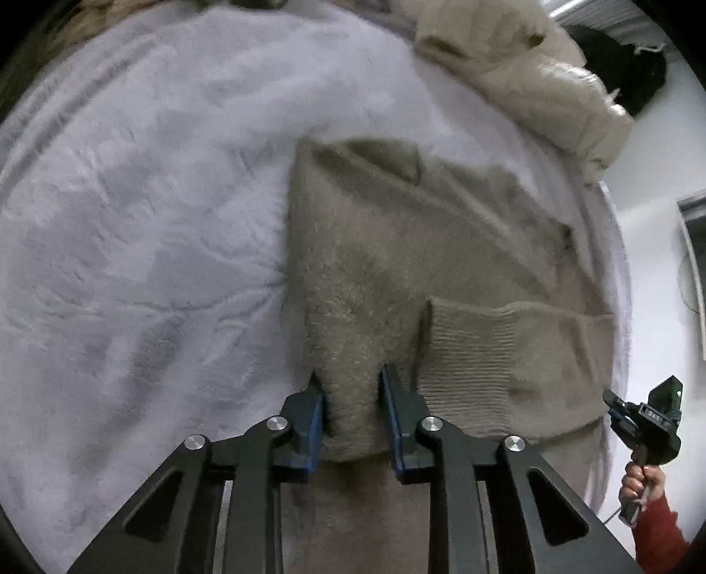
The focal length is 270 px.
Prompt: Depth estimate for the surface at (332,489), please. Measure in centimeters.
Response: 10.8

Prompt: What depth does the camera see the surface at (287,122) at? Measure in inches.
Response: 5.4

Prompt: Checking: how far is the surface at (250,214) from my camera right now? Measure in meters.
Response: 0.123

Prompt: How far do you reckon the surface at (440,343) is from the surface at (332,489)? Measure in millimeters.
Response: 91

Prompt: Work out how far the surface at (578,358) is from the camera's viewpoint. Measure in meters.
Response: 0.206

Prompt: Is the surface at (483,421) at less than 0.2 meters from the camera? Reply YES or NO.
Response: YES.

